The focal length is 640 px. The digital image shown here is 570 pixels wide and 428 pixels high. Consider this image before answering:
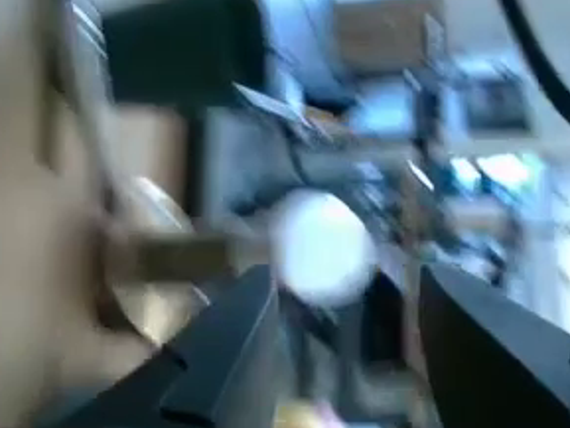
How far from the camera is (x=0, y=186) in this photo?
0.308 m

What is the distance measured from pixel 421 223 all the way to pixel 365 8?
254.9 centimetres

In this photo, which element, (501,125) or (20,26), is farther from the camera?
(501,125)

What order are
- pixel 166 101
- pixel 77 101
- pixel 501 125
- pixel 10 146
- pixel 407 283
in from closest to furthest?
1. pixel 10 146
2. pixel 166 101
3. pixel 77 101
4. pixel 407 283
5. pixel 501 125

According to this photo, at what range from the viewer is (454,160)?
396.0cm

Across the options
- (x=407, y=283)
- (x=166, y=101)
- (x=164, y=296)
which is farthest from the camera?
(x=407, y=283)

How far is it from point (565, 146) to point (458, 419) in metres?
4.353

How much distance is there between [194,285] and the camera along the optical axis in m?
0.392

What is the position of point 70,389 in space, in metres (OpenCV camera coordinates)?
(-0.116, 0.094, 0.352)

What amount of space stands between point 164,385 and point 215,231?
320 mm

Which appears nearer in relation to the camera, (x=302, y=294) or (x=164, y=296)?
(x=302, y=294)

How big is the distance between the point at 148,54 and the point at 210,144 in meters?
0.189

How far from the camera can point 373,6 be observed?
4.995 m

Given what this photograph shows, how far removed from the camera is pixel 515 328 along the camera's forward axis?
7.8 centimetres

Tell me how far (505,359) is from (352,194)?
3208 mm

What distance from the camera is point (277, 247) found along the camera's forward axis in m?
0.361

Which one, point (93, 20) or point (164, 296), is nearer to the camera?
point (93, 20)

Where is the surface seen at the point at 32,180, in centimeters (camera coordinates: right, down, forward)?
(-13.0, -1.8, 33.1)

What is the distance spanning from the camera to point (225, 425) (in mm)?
62

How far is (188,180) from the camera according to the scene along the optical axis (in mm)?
507

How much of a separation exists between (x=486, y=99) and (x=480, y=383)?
3.690 meters

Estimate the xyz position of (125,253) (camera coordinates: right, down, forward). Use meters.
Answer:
(-0.095, 0.023, 0.384)

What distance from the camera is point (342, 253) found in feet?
1.190
